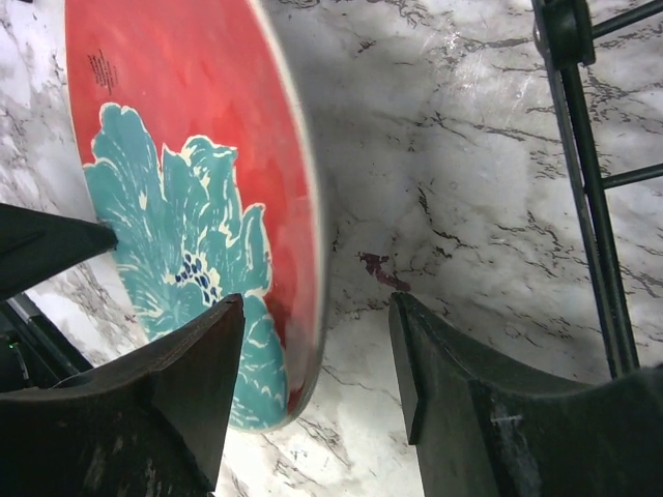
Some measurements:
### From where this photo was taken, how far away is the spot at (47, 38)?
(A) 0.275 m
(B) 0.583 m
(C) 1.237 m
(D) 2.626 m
A

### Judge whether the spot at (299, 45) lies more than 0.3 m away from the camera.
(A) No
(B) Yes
A

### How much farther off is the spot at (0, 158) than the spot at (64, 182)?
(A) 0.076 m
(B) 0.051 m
B

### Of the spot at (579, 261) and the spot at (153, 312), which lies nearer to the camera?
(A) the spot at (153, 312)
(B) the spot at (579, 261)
B

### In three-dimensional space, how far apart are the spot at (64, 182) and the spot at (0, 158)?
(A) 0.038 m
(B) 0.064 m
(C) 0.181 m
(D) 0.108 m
D

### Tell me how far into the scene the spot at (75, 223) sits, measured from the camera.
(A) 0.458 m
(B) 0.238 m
B

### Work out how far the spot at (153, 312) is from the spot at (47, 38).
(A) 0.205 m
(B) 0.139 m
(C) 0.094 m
A

